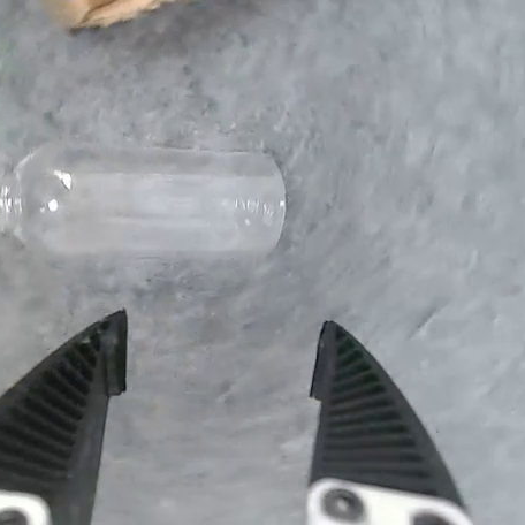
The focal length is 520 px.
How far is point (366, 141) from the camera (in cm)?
26.6
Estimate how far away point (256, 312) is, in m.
0.271
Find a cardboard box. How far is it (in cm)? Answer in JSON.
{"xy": [82, 0], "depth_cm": 15.3}
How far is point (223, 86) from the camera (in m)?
0.226
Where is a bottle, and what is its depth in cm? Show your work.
Position in the image: (84, 199)
Edges: (121, 254), (127, 148)
Size in the image = √((127 − 121)² + (254 − 148)²) = 106 px
Actual size ≈ 4.6 cm
Depth = focal length × actual size ÷ size in the image = 520 × 4.6 ÷ 106 = 22.6 cm
